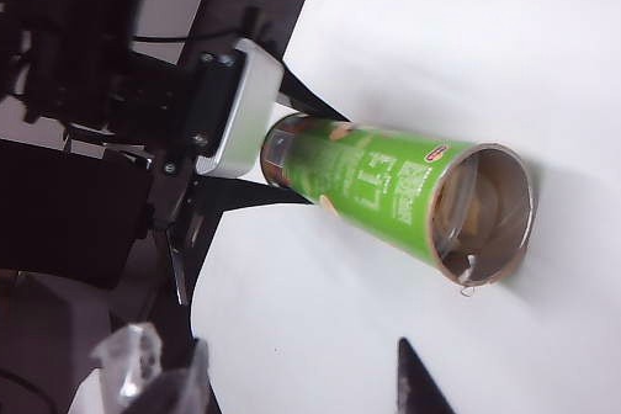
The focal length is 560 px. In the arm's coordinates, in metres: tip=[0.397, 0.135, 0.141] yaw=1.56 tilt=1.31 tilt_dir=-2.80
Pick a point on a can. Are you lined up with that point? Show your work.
Can: at (451, 202)
Spot straight below the gripper: below the image
Gap right in the image ≈ -0.082 m
Gap up in the image ≈ 0.100 m
Image right, in the arm's axes = (cos(yaw), sin(yaw)) = (cos(1.56), sin(1.56)) = (0.011, 1.000)
Image up, in the arm's axes = (-sin(yaw), cos(yaw)) = (-1.000, 0.011)
Move = gap right × image right + gap up × image up = -0.082 × (0.011, 1.000) + 0.100 × (-1.000, 0.011) = (-0.101, -0.081) m
New position = tip + move = (0.397, 0.135) + (-0.101, -0.081) = (0.296, 0.054) m
Length of the move = √((-0.101)² + (-0.081)²) = 0.129 m
Lined up (within 0.02 m)? 0.129 ≥ 0.02, so no
